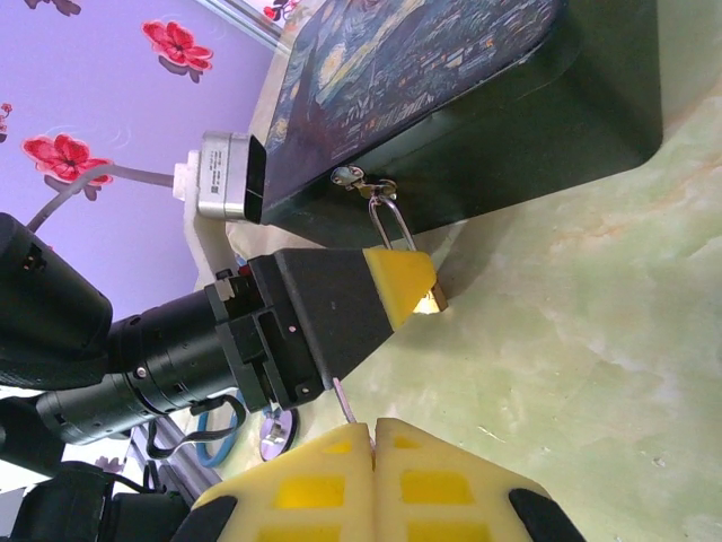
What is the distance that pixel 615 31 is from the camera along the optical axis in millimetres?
162

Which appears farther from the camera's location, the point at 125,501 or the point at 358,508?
the point at 125,501

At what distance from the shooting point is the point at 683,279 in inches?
6.40

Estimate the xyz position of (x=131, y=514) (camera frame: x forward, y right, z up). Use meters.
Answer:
(0.404, -0.216, -0.225)

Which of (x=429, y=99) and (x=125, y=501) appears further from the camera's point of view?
(x=125, y=501)

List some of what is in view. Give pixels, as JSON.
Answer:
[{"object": "padlock", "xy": [430, 300]}, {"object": "thin grey key", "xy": [344, 402]}]

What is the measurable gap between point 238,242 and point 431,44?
45.7cm

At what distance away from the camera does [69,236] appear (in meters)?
0.669

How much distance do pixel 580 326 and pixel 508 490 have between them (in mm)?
144

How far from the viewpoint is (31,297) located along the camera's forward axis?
0.165 metres

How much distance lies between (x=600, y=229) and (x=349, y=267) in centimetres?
11.4

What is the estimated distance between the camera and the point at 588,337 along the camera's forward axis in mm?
184

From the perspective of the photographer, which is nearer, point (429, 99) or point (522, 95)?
point (522, 95)

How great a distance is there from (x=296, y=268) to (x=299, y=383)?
4.7cm

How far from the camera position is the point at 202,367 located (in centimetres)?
20.4

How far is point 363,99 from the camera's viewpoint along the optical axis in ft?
0.748

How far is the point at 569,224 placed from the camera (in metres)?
0.208

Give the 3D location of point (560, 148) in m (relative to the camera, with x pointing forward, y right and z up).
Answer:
(0.185, 0.083, 0.052)
